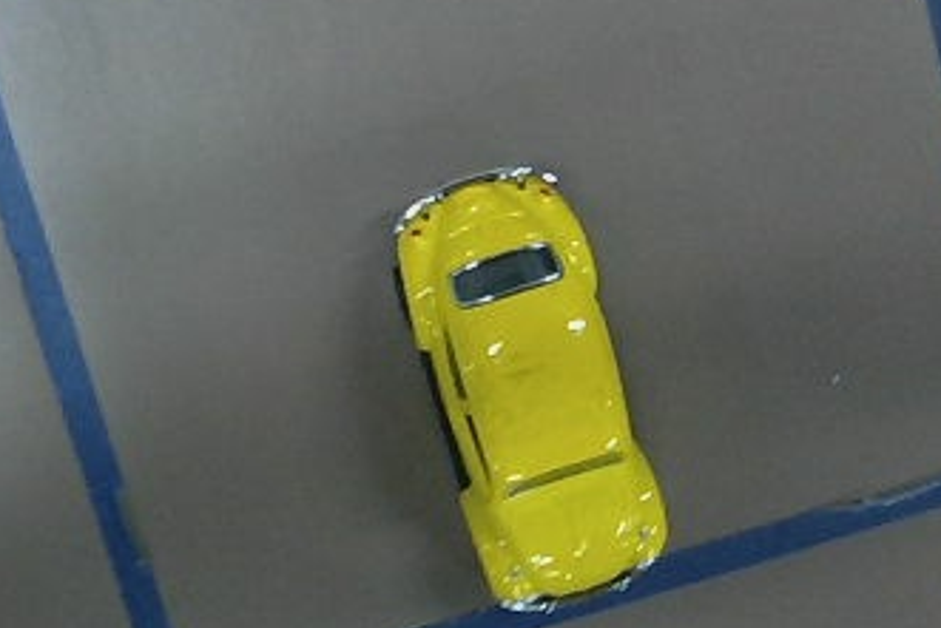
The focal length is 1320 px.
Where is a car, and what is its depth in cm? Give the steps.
Pixel: (496, 271)
Opposite edges: (467, 180), (588, 589)
Size in the image = √((588 − 467)² + (589 − 180)²) = 427 px
Real size ≈ 10.7 cm
Distance from the camera = focal length × real size ÷ size in the image = 1320 × 10.7 ÷ 427 = 33.1 cm
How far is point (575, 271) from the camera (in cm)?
31.8
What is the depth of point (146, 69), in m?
0.333
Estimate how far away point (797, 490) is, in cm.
35.0
